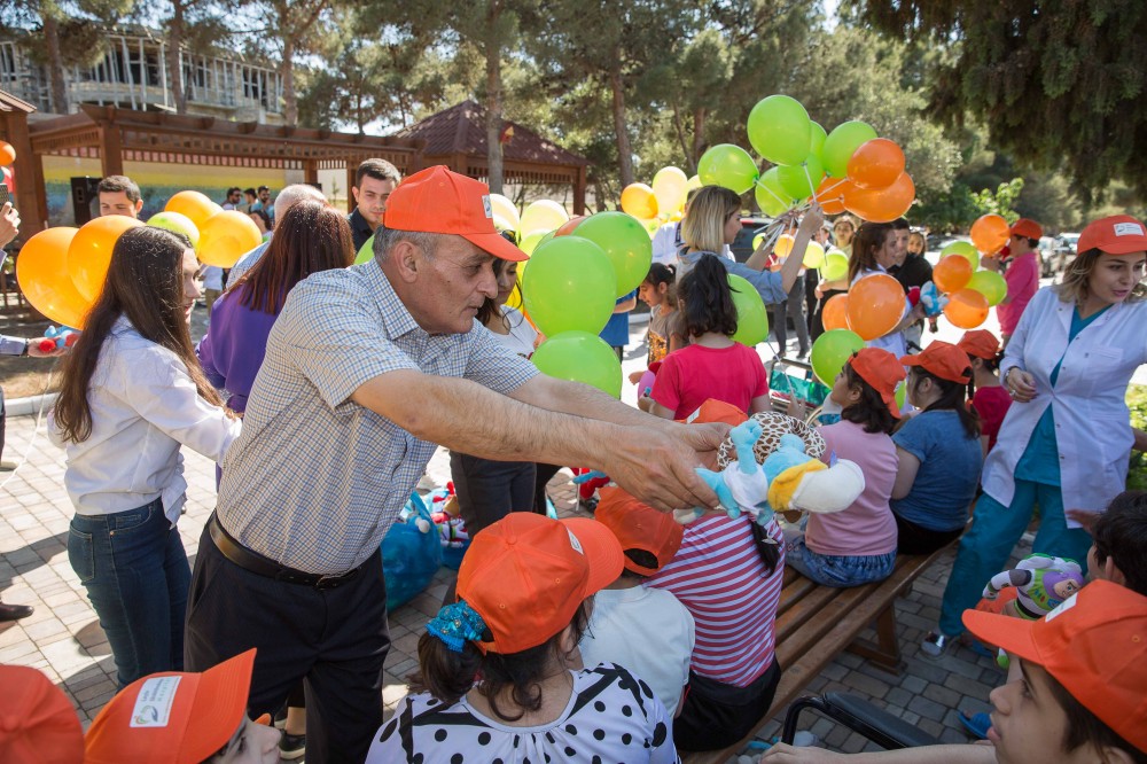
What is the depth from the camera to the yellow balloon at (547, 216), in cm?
539.1
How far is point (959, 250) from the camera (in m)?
6.484
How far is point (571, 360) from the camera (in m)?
3.078
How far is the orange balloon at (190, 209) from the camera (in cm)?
465.6
